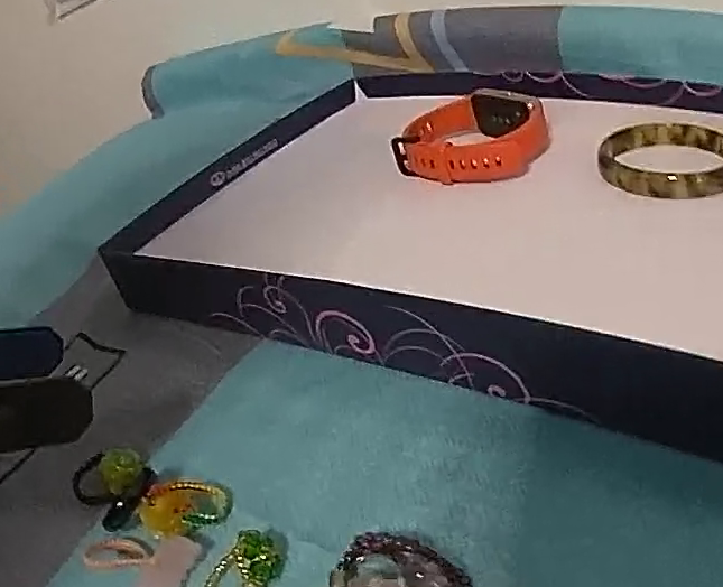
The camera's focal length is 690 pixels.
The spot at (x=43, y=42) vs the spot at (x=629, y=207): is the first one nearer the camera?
No
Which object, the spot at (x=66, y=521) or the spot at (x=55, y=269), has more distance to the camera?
The spot at (x=55, y=269) is the more distant one.
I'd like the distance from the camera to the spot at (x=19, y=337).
I'd estimate 23.0 cm.
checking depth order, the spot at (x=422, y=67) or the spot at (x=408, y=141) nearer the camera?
The spot at (x=408, y=141) is in front.
